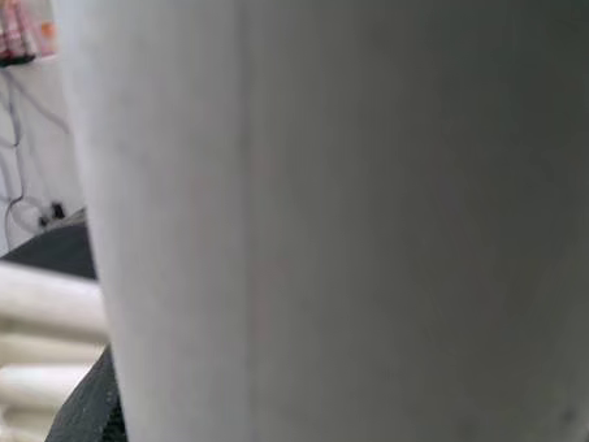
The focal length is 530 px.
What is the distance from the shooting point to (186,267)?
0.049 metres

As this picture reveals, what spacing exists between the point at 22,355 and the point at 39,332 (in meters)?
0.024

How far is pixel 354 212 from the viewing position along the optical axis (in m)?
0.044

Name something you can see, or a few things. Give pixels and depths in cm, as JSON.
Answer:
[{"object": "leg", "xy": [354, 186], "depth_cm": 4.3}]

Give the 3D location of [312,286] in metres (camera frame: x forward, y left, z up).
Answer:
(0.047, -0.002, -0.006)

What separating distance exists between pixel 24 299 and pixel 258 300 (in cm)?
29.4

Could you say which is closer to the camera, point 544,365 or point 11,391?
point 544,365

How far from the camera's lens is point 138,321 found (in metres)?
0.055

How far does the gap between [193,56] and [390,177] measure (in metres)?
0.019

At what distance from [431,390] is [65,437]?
4.5cm

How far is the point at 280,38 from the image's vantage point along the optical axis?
0.041m

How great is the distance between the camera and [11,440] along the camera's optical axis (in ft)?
0.750

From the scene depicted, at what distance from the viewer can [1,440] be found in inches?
8.99

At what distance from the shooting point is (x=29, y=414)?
0.784ft

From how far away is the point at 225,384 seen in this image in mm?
54

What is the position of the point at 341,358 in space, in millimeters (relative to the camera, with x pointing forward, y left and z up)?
(50, -4, -13)
